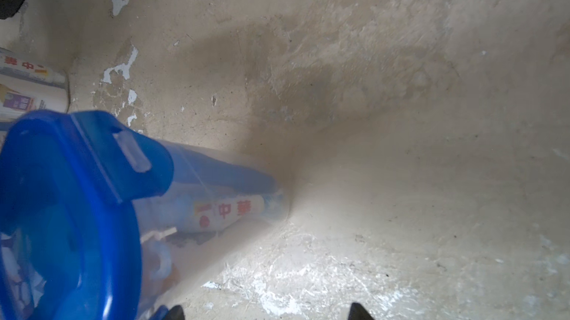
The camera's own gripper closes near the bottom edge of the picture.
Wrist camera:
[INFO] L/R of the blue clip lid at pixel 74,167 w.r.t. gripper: Left
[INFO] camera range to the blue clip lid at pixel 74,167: 71 mm
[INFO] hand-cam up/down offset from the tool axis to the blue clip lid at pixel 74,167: Up: 58 mm
